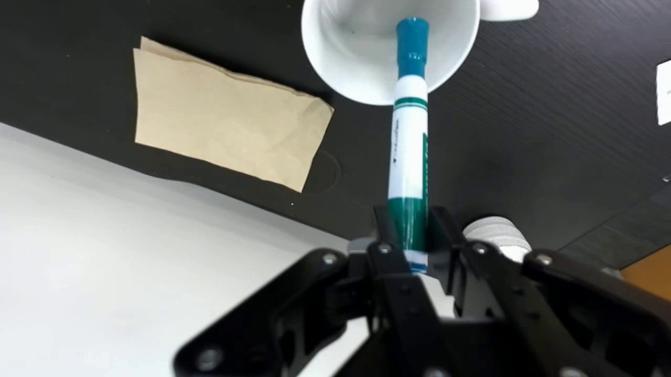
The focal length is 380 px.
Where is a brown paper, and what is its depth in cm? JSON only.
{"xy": [222, 117], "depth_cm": 34.1}
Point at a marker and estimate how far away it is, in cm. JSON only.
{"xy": [409, 161], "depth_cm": 16.9}
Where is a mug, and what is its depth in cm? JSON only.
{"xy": [348, 26], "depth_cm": 27.7}
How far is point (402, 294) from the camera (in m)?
0.10
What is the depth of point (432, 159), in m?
0.39
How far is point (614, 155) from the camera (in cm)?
39.2
